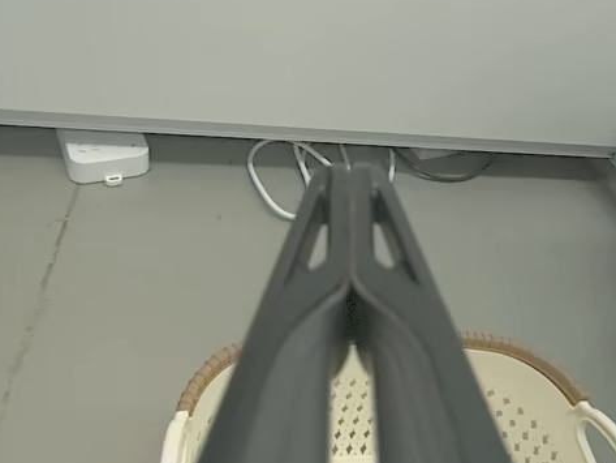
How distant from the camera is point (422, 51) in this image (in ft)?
2.37

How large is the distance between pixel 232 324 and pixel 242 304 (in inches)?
1.05

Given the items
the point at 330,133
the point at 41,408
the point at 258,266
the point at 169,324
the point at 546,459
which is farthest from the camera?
the point at 330,133

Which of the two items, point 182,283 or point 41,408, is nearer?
point 41,408

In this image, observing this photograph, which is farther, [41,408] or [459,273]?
[459,273]

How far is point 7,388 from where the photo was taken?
59.1 centimetres

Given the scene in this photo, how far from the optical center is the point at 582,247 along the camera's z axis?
2.731 feet

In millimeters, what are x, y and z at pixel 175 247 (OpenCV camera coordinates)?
(-146, 16, 730)

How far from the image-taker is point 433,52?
72.8 cm

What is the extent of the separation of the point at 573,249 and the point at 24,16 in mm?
711

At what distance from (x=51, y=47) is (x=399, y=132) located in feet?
1.37

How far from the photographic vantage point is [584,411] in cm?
46.1

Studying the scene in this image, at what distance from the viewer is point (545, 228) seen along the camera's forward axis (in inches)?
33.42

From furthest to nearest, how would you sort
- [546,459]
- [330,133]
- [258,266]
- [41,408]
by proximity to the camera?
1. [330,133]
2. [258,266]
3. [41,408]
4. [546,459]

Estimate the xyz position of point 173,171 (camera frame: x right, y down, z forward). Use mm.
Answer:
(-169, -77, 819)

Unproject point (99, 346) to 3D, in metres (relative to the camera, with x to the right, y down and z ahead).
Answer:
(-0.193, 0.105, 0.631)

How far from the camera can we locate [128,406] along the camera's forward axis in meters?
0.59

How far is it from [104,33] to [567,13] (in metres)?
0.53

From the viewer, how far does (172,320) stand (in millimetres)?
663

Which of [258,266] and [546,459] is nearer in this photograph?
[546,459]

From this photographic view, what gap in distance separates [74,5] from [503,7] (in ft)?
1.53

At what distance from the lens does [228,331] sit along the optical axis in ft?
2.18

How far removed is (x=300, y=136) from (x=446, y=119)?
19.1cm
